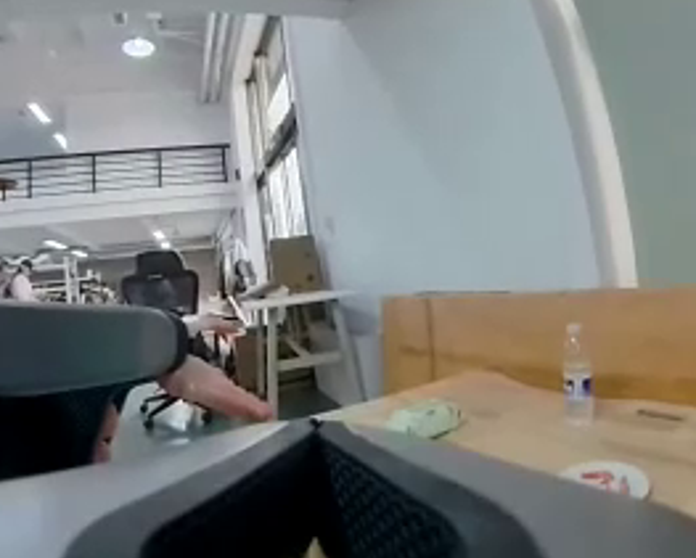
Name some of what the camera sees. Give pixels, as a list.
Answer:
- plate (604,479)

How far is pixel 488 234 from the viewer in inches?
55.38

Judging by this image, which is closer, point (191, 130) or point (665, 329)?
point (665, 329)

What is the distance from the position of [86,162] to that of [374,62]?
21.511ft

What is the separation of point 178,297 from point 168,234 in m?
5.280

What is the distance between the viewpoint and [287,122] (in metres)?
4.519

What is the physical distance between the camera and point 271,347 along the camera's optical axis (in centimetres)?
201.4

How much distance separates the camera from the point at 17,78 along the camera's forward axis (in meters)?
5.093

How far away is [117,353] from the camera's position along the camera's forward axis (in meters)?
0.130

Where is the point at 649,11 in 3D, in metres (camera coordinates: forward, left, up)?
(0.827, -0.858, 0.719)

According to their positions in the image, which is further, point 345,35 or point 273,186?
point 273,186

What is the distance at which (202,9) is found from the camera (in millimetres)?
1890

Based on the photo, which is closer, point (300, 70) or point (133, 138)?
point (300, 70)

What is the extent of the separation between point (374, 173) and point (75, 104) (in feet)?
22.183

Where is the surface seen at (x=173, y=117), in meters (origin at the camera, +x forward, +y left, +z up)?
(6.585, 3.213, 2.934)

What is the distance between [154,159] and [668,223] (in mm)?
7480

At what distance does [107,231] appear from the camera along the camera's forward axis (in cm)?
680.0

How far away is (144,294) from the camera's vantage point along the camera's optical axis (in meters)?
2.477
